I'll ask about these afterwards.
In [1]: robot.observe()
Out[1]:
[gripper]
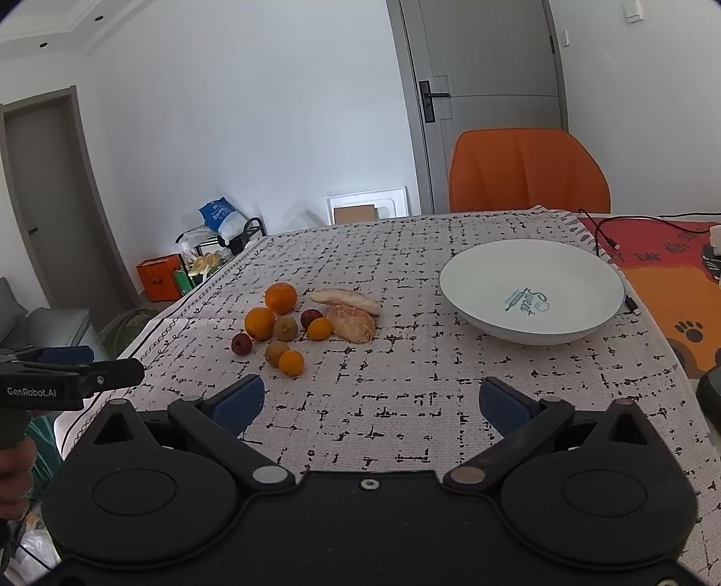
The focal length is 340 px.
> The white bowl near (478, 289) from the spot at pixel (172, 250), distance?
258.1 cm
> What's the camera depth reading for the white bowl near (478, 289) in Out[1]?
37.8 cm
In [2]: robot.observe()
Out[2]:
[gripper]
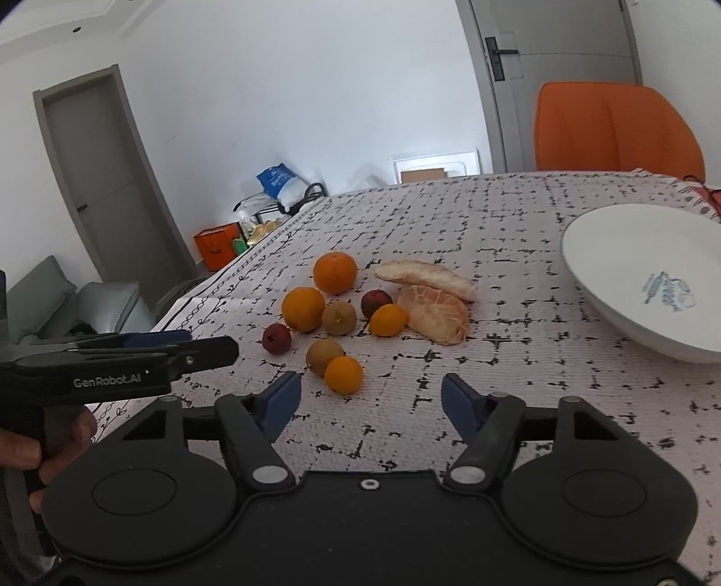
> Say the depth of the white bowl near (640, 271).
21.5 cm
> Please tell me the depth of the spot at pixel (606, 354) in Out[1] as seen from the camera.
25.4 cm
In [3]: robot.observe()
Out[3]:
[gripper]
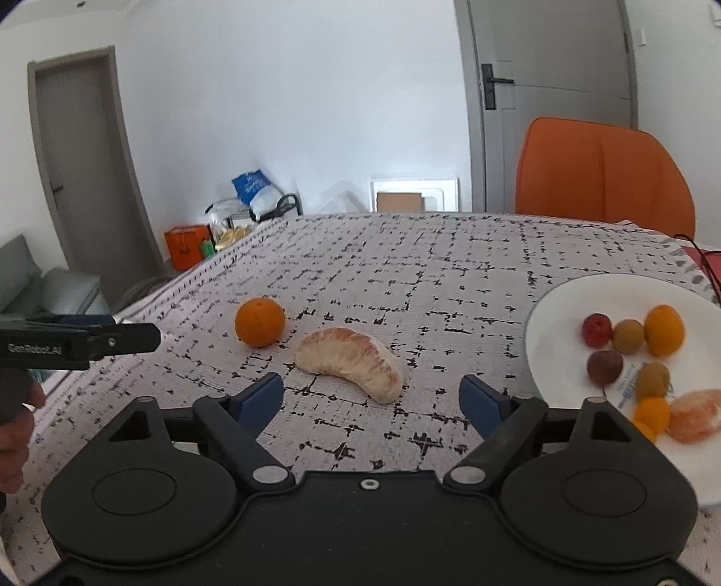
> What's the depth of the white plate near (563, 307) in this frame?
21.3 cm
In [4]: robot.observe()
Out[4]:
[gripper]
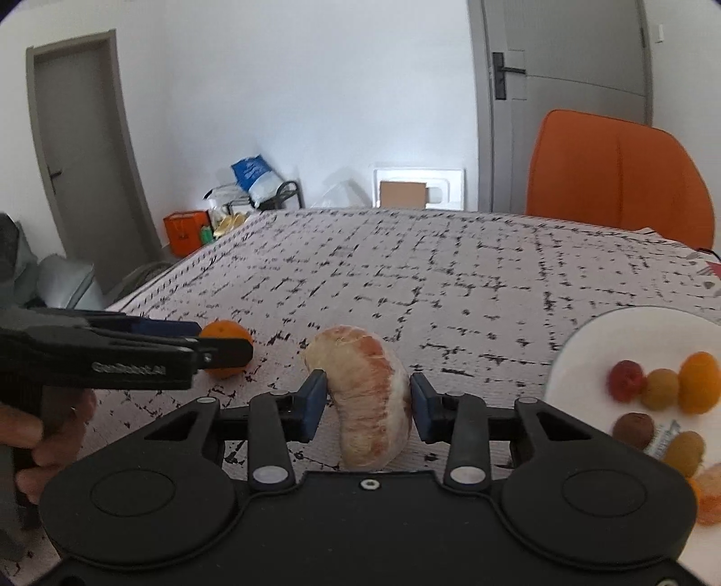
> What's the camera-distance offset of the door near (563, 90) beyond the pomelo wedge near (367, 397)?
98.5 cm
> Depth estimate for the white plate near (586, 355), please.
16.0 cm
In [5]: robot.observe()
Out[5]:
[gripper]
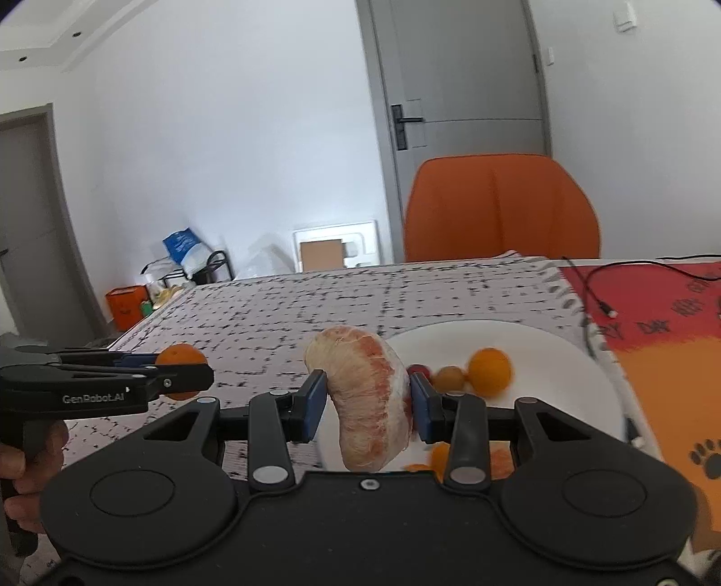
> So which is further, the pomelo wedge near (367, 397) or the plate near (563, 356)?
the plate
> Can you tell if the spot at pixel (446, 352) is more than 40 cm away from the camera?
no
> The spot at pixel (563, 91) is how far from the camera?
111.1 cm
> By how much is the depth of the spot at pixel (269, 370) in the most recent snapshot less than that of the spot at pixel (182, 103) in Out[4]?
144.5 cm
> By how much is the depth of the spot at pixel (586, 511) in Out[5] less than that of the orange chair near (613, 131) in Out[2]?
53.5 cm
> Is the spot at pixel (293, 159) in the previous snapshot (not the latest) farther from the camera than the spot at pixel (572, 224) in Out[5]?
yes
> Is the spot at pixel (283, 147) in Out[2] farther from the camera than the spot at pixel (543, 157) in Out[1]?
yes
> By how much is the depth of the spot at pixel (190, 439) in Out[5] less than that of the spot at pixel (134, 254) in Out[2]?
204.9 cm
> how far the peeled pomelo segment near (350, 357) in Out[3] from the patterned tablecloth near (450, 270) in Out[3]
16.2 cm
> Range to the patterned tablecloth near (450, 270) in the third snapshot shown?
33.6 cm
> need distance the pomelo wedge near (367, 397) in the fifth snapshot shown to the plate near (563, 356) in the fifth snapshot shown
18.4 cm
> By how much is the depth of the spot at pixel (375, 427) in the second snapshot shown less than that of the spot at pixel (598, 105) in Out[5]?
68.6 cm
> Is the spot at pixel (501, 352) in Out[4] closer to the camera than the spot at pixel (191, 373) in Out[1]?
yes
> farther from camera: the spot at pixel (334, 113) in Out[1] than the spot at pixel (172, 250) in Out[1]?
no
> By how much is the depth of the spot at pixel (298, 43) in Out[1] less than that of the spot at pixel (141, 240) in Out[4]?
77.3 cm
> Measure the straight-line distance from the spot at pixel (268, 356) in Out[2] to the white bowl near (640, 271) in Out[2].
32.5 cm
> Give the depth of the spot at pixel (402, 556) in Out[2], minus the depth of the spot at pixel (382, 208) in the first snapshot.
-184.3 cm
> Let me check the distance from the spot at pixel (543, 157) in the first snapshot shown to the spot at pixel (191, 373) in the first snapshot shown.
96.0 cm
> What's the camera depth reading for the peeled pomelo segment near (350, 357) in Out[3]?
22.4 cm
